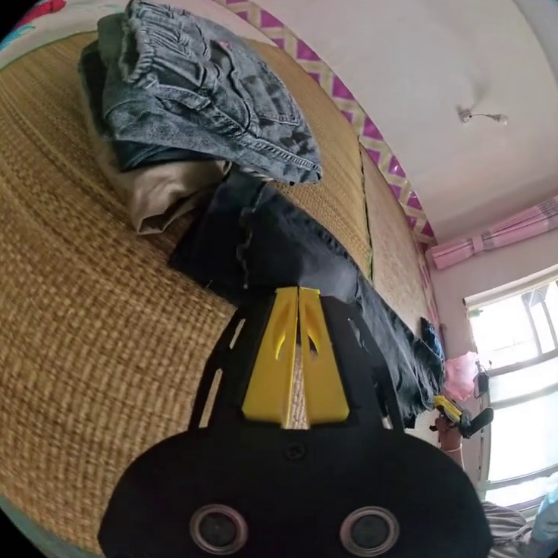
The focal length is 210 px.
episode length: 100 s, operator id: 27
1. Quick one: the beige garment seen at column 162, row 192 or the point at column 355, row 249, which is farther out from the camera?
I'd go with the point at column 355, row 249.
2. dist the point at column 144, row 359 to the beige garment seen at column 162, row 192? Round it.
17 cm or so.
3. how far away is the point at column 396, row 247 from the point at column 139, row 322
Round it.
~128 cm
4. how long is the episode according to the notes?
the episode is 100 s long.
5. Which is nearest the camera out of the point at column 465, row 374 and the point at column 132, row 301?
Pretty sure it's the point at column 132, row 301.
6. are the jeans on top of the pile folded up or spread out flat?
they're folded up.
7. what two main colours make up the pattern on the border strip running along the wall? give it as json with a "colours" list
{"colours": ["purple", "cream"]}
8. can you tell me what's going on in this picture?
a black and yellow gripper is over a dark pair of trousers laid out on a woven mat, next to a stack of clothes, with a bright window off to the right.
